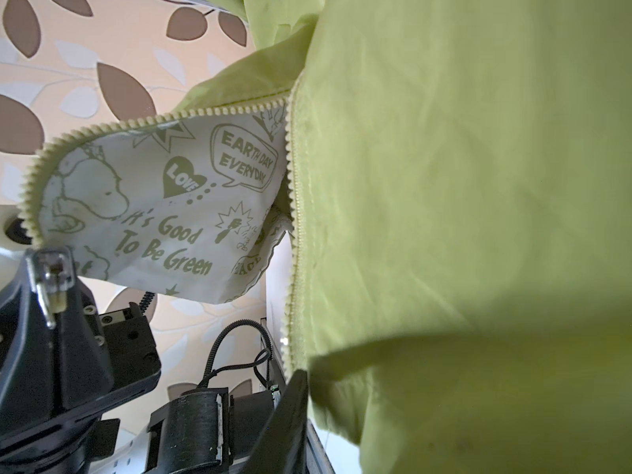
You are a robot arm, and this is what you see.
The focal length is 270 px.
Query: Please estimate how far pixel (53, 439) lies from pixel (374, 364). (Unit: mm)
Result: It comes to 212 mm.
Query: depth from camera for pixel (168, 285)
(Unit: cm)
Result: Close to 21.0 cm.
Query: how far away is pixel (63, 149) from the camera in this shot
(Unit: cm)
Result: Roughly 12.6 cm.
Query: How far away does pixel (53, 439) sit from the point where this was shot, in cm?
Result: Somewhere near 18.0 cm.
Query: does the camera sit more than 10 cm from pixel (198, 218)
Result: yep
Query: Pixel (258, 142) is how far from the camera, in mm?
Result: About 184 mm.
